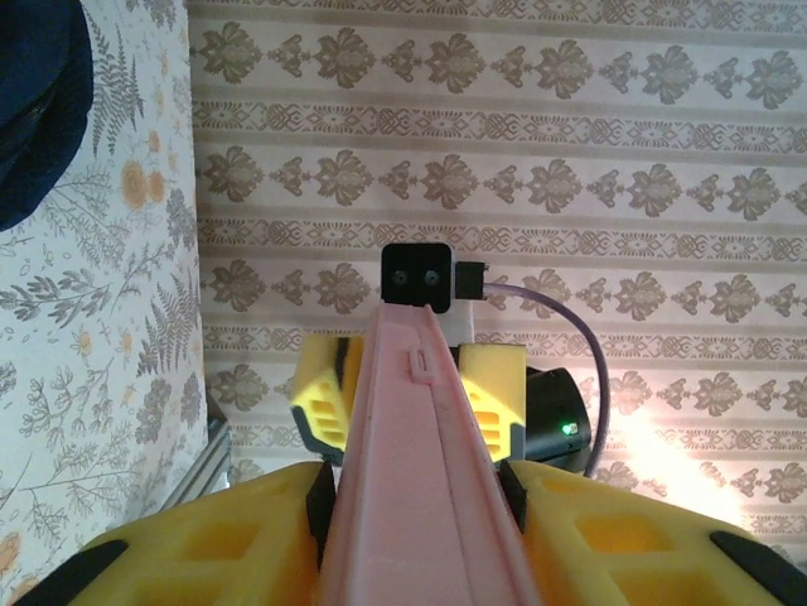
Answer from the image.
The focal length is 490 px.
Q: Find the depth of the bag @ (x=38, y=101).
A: 200mm
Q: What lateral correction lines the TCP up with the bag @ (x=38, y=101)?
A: left 155mm
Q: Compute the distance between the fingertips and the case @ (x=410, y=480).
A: 17mm
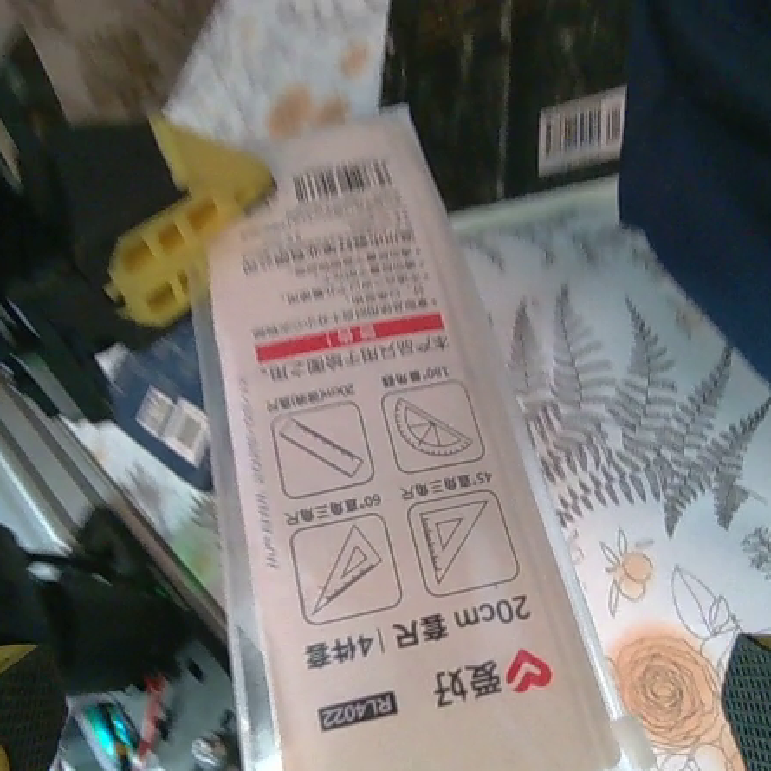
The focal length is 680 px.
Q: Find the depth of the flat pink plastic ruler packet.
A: 170mm
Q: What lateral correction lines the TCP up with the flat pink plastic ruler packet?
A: right 3mm
